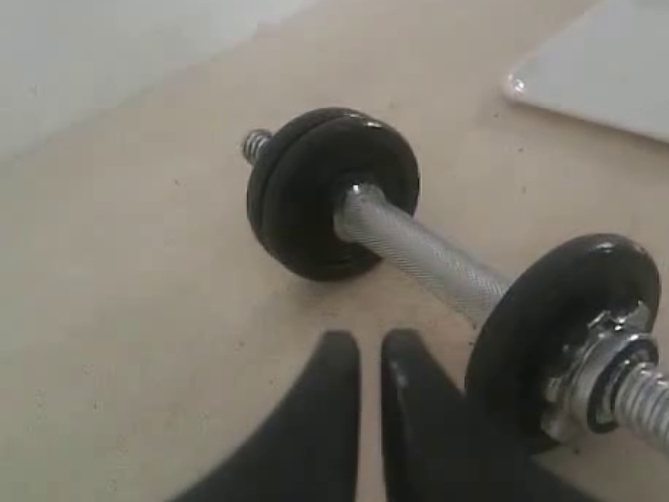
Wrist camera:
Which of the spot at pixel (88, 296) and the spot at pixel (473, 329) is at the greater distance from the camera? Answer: spot at pixel (88, 296)
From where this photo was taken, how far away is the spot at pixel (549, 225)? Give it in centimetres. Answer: 38.5
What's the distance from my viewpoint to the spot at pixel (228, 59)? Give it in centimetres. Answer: 65.6
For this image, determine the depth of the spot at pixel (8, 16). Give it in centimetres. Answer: 55.4
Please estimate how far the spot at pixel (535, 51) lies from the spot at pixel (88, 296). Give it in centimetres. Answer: 36.0
